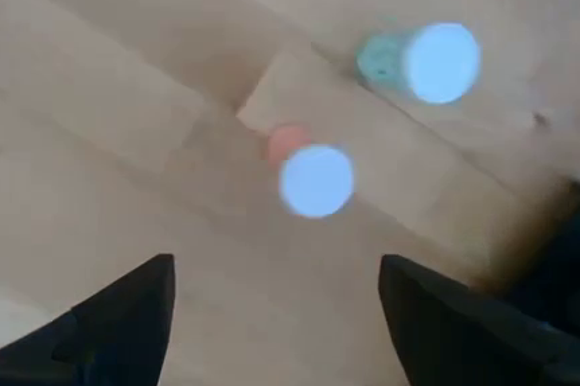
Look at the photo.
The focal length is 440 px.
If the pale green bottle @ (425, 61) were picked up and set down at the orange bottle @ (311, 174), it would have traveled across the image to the left.
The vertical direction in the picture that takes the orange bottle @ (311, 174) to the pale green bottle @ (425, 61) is up.
